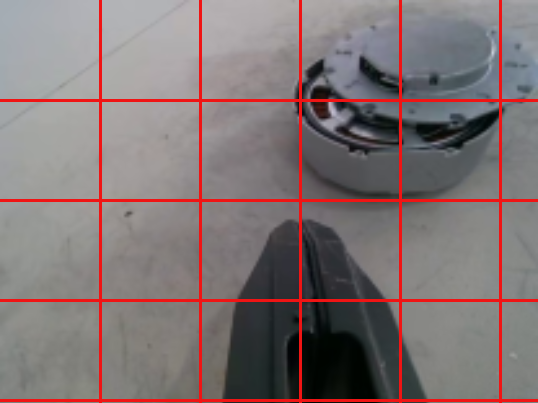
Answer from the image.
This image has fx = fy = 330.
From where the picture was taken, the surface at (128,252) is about fourteen centimetres away.
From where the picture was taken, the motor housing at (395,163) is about twelve centimetres away.
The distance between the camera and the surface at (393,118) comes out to twelve centimetres.
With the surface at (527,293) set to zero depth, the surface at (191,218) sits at four centimetres.
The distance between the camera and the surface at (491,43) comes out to twelve centimetres.
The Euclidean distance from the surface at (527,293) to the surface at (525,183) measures five centimetres.
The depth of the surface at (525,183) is thirteen centimetres.
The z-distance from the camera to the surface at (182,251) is thirteen centimetres.
